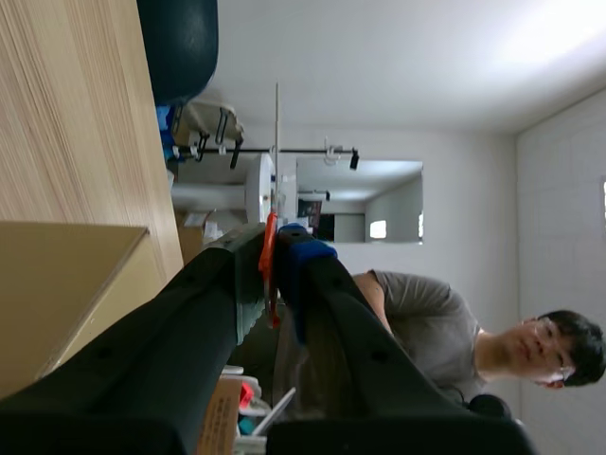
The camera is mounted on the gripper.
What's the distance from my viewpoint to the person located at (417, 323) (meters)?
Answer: 0.98
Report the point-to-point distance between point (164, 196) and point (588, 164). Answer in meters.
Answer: 2.20
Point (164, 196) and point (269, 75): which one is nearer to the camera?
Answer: point (164, 196)
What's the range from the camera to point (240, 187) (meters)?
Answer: 2.33
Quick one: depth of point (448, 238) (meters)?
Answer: 2.50
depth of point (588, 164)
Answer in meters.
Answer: 1.92
